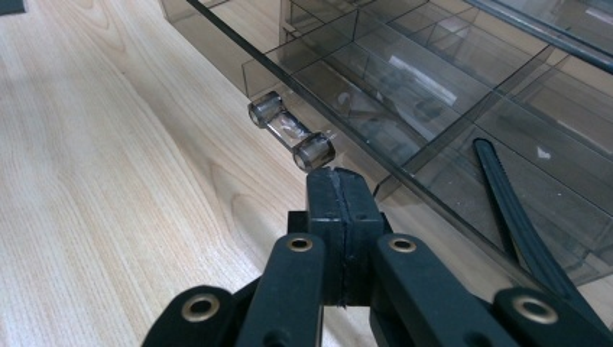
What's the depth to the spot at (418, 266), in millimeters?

63

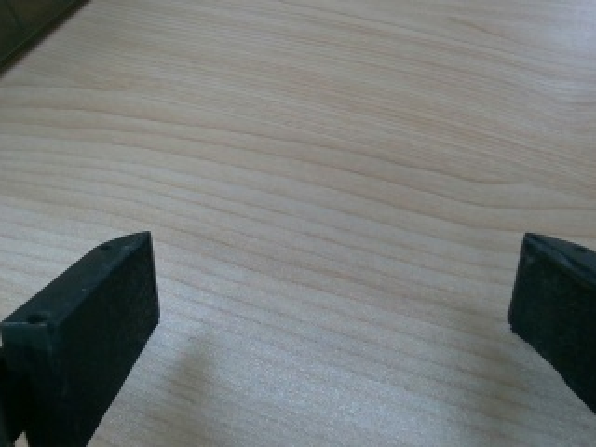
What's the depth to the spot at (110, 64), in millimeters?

182

